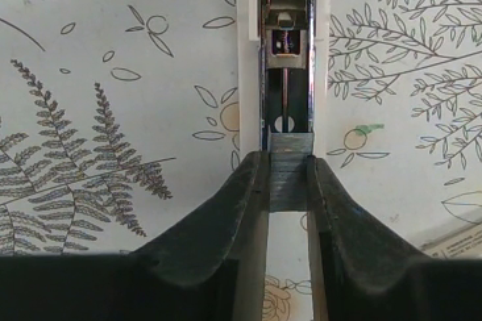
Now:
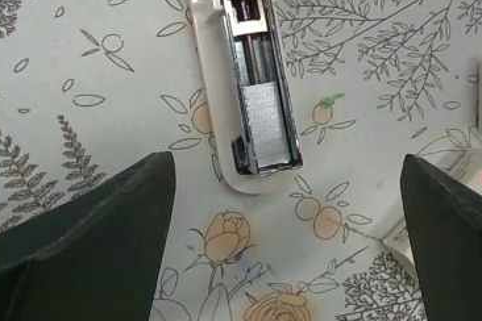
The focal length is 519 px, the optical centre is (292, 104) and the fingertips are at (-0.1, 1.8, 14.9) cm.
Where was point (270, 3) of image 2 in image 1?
[315, 36]
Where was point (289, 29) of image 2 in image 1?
[343, 47]
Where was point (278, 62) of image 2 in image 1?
[307, 103]
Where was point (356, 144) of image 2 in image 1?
[381, 176]
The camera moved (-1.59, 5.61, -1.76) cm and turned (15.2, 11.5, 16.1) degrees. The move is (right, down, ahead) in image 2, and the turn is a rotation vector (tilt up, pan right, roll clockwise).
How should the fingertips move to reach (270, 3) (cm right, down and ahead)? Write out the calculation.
Match in image 1: (315, 36)
Lens distortion: small
Without the rotation = (315, 36) rotated by (-15.2, -11.5, -16.1) degrees = (210, 184)
Shift in y = 184 - 3 = 181 px
Pixels from centre = 184 - 104 = 80 px
Depth = (focal length * move down - pixels from centre * move ahead) / shift = (519 * 5.61 - 80 * (-1.76)) / 181 = (2911.59 - (-140.8)) / 181 = 3052.39 / 181 = 16.9 cm
Right of the camera = (x - centre x) * depth / focal length = (270 - 292) * 16.9 / 519 = -0.7 cm
Down from the camera = (y - centre y) * depth / focal length = (3 - 104) * 16.9 / 519 = -3.3 cm
Offset = (right, down, depth) - fingertips = (-0.7, -3.3, 16.9) - (-0.1, 1.8, 14.9) = (-0.6, -5.1, 2.0) cm
Is that point where the fingertips would close? no
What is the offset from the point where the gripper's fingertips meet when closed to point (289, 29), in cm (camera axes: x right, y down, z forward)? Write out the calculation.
Match in image 1: (343, 47)
Lens distortion: small
Without the rotation = (343, 47) rotated by (-15.2, -11.5, -16.1) degrees = (241, 187)
Shift in y = 187 - 29 = 158 px
Pixels from centre = 187 - 104 = 83 px
Depth = (focal length * move down - pixels from centre * move ahead) / shift = (519 * 5.61 - 83 * (-1.76)) / 158 = (2911.59 - (-146.08)) / 158 = 3057.67 / 158 = 19.4 cm
Right of the camera = (x - centre x) * depth / focal length = (289 - 292) * 19.4 / 519 = -0.1 cm
Down from the camera = (y - centre y) * depth / focal length = (29 - 104) * 19.4 / 519 = -2.8 cm
Offset = (right, down, depth) - fingertips = (-0.1, -2.8, 19.4) - (-0.1, 1.8, 14.9) = (0.0, -4.6, 4.5) cm
Is that point where the fingertips would close? no
